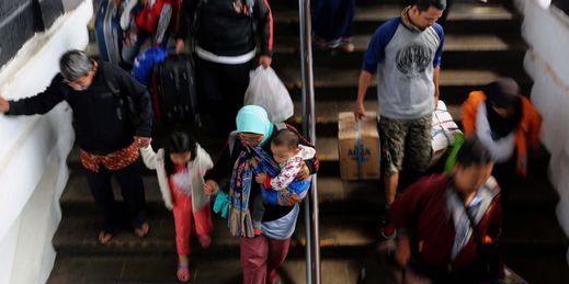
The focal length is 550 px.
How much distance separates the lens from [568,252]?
4293 mm

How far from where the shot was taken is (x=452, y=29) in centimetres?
520

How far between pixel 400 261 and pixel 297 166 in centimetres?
78

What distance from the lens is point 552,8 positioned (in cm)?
452

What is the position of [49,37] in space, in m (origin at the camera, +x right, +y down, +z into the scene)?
(-1.77, -0.79, 4.08)

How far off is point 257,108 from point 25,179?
1.83 metres

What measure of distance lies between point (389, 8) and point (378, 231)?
2.27 m

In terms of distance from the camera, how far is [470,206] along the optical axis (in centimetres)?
289

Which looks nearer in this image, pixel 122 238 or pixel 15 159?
pixel 15 159

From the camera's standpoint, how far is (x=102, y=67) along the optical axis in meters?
3.39

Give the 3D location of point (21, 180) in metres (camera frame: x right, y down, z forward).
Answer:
(-1.81, 0.26, 3.69)

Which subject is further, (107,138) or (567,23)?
(567,23)

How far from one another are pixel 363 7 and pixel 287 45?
875 mm

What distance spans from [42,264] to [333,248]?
2.22 metres

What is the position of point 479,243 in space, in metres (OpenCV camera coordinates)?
(1.06, 0.55, 3.06)

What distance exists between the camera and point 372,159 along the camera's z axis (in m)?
4.22

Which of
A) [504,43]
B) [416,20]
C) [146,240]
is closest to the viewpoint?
[416,20]

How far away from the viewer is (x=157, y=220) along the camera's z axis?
14.3 ft

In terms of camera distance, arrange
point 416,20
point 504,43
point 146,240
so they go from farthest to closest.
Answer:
point 504,43
point 146,240
point 416,20

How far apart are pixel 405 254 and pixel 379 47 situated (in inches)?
51.8

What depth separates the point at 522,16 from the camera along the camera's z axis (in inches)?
201

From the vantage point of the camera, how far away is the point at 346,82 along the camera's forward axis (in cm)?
489
